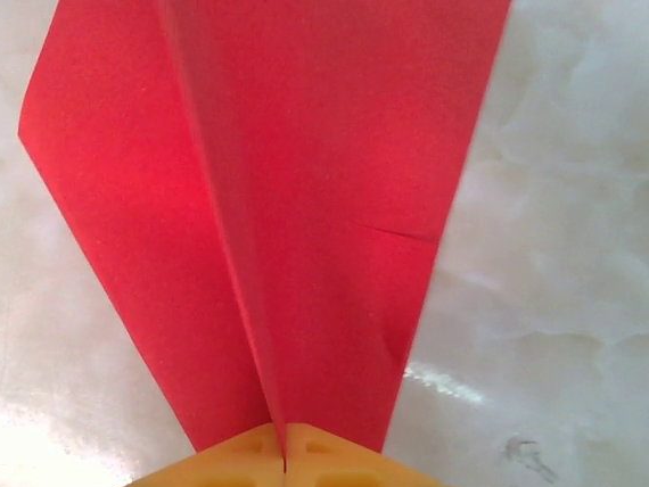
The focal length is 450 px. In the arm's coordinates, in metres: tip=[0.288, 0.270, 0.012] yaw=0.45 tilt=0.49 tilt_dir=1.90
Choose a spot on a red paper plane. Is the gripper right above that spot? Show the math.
Red paper plane: at (285, 205)
Going straight down, the gripper lands at: (286, 440)
Offset right in the picture ≈ 0.001 m
Offset up in the picture ≈ 0.052 m
Picture right, in the arm's axes = (cos(yaw), sin(yaw)) = (cos(0.45), sin(0.45)) = (0.900, 0.435)
Picture up, in the arm's axes = (-sin(yaw), cos(yaw)) = (-0.435, 0.900)
Move = offset right · picture right + offset up · picture up = 0.001 · (0.900, 0.435) + 0.052 · (-0.435, 0.900) = (-0.022, 0.047) m
Goal = tip + move = (0.288, 0.270) + (-0.022, 0.047) = (0.266, 0.317) m
Distance to move = √((-0.022)² + 0.047²) = 0.052 m
Lined up (within 0.02 m)? 0.052 ≥ 0.02, so no
